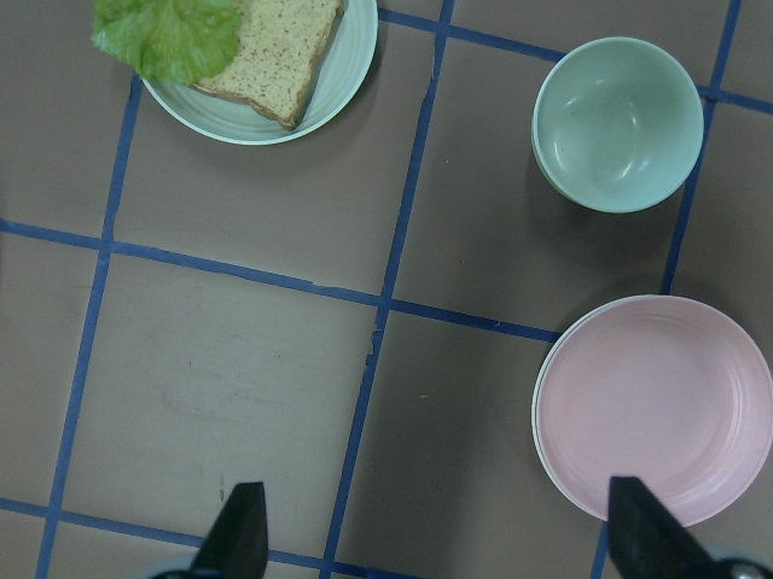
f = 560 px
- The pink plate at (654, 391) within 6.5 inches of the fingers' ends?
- No
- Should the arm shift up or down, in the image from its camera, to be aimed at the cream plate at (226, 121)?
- Up
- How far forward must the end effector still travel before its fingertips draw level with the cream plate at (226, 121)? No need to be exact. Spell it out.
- Thirteen inches
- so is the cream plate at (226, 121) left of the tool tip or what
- Yes
